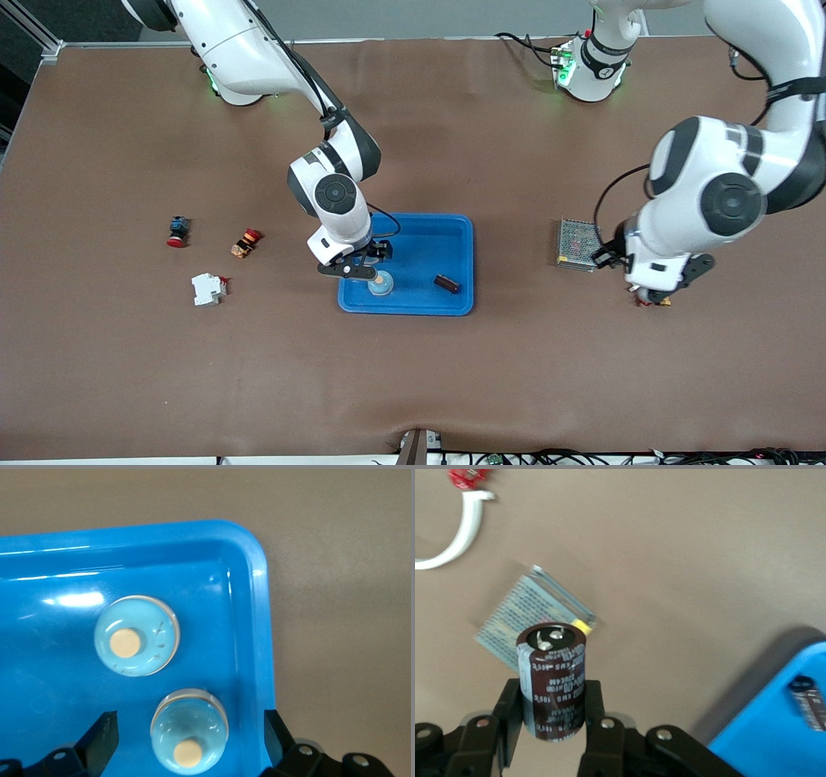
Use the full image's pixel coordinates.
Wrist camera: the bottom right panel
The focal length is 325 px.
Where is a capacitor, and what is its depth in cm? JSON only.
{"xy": [551, 680], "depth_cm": 13.2}
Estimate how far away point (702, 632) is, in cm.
40.6
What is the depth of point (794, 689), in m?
0.387
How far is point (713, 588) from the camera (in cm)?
39.0
